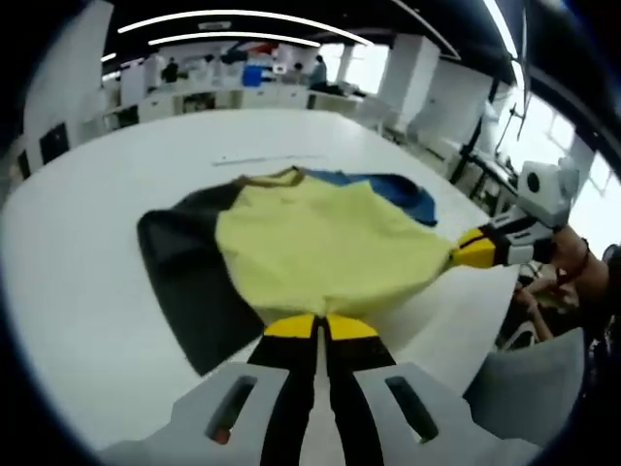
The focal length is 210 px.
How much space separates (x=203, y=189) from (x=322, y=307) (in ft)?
0.919

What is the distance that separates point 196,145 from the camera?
1.502 feet

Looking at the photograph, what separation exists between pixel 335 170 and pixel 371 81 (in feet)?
16.984

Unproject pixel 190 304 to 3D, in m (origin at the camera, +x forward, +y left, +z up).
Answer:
(0.180, 0.137, -0.082)

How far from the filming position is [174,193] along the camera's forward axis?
0.302 meters

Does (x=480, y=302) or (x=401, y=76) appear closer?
(x=480, y=302)

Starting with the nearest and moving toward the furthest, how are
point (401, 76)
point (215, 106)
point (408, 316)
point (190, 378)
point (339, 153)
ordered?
point (190, 378)
point (408, 316)
point (339, 153)
point (401, 76)
point (215, 106)

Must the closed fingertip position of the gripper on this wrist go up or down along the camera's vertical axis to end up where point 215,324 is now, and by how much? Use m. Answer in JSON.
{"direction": "down", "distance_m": 0.047}

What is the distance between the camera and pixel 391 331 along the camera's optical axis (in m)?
0.206

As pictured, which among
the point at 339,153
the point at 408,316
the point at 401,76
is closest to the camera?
the point at 408,316

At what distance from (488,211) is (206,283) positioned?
2.504 m

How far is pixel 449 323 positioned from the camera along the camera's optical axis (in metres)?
0.220

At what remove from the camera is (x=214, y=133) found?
53.5 centimetres

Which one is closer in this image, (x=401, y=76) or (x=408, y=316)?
(x=408, y=316)

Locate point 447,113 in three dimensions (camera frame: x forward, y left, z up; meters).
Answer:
(3.351, -2.844, 2.524)

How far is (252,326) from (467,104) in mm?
5001

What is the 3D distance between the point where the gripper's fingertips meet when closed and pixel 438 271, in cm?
11.2

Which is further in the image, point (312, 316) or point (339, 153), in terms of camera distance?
point (339, 153)

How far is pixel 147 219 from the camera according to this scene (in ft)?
0.716

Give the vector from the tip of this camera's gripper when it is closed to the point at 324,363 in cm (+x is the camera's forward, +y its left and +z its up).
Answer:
(4.4, -0.9, -8.0)

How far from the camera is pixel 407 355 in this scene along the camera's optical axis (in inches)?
7.25

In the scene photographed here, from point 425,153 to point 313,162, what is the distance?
4.193m

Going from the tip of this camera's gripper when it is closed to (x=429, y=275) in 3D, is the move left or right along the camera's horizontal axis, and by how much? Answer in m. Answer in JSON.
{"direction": "right", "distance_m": 0.092}

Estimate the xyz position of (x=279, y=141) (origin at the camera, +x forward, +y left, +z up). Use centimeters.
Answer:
(55.4, 11.1, 25.1)

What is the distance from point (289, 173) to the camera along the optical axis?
40.6 cm

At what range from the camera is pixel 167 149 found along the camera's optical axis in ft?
1.392

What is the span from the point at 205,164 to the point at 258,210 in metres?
0.228
